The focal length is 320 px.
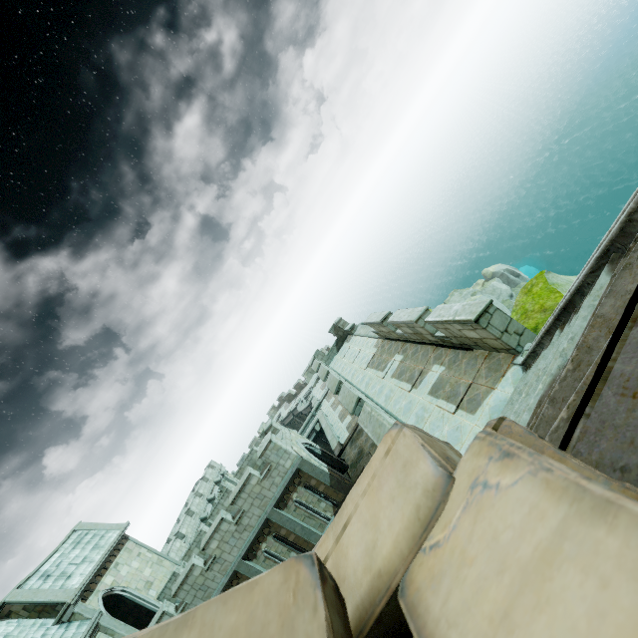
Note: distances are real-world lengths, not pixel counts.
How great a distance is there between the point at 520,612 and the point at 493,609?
0.14 feet

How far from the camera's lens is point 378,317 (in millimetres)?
13547

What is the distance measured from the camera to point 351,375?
1694cm

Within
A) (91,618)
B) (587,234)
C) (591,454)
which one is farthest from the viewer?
(587,234)

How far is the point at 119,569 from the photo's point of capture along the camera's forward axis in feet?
67.5

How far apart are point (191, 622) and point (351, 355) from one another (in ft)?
61.9

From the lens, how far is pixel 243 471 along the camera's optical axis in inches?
830

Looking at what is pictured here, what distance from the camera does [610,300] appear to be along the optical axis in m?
2.01

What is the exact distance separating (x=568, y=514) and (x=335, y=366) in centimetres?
2104

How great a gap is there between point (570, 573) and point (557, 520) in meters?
0.06

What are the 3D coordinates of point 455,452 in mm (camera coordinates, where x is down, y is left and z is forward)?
(366, -374, 878)

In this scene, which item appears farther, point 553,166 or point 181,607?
point 553,166

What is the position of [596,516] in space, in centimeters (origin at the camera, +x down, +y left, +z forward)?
(24, -34, 39)

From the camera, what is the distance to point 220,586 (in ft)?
57.2

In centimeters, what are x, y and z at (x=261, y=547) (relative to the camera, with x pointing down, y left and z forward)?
(1292, 324, 1802)

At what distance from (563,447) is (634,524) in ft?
2.61

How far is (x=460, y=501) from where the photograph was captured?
0.58 metres

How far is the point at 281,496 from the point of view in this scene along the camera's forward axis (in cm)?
1816

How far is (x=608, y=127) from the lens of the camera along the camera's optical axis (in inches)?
2635

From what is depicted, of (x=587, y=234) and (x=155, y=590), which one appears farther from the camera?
(x=587, y=234)

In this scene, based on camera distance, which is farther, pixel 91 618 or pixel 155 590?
pixel 155 590

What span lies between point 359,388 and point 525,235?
216 feet

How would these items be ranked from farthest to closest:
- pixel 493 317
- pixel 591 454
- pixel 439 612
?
pixel 493 317
pixel 591 454
pixel 439 612
